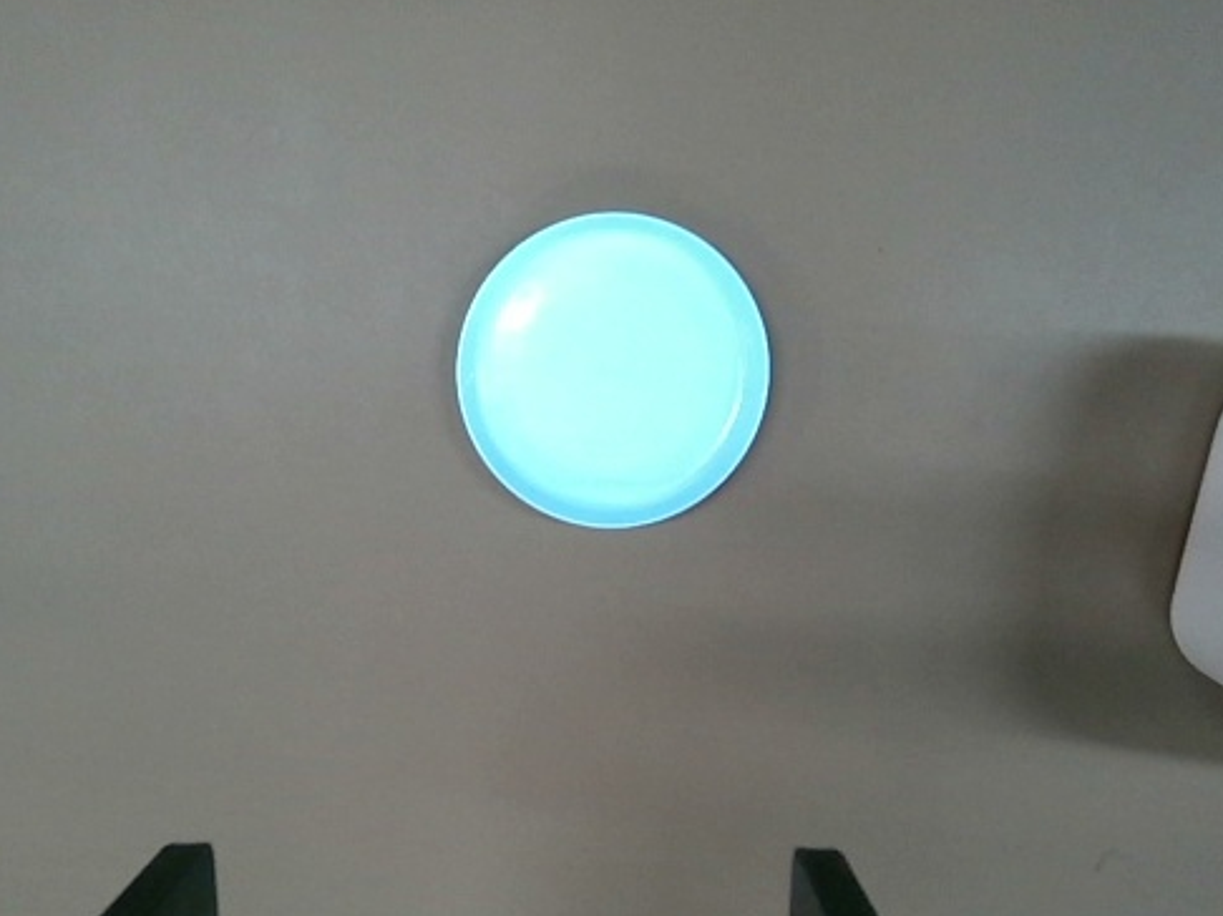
(1) the blue plate, width
Report lengths in m.
Solution: 0.185 metres
